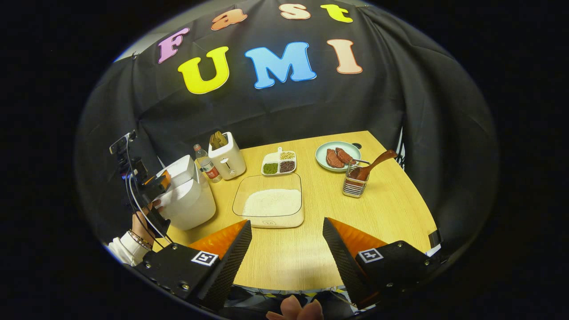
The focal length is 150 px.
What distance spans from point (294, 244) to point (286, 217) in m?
0.100

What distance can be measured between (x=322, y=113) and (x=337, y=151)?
1.056 feet

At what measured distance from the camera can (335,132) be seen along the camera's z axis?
2.818 feet

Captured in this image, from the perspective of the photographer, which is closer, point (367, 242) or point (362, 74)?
point (367, 242)

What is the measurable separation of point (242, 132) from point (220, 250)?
80.9 centimetres

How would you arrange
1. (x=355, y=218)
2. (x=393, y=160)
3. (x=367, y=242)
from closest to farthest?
(x=367, y=242), (x=355, y=218), (x=393, y=160)

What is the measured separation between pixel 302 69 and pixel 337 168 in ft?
1.997

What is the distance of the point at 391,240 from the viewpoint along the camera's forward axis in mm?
268

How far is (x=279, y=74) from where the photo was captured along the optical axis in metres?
0.628

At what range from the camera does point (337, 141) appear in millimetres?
651

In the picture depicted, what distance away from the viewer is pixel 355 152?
1.927 feet

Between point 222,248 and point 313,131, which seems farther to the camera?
point 313,131

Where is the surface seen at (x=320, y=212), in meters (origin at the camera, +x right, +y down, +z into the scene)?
(0.109, 0.175, 0.416)

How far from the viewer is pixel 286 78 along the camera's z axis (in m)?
0.647

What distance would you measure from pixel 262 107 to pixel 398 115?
2.883 feet

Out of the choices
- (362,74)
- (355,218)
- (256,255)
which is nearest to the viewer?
(256,255)

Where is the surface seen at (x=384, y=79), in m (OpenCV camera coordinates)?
(0.617, -0.590, 0.587)

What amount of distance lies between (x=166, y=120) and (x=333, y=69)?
107.1 cm

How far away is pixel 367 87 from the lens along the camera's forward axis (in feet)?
2.132

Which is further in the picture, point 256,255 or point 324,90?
point 324,90

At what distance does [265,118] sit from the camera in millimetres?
775

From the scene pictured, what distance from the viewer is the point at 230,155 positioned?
1.817ft

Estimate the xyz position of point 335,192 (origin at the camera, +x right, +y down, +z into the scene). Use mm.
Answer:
(170, 115, 464)
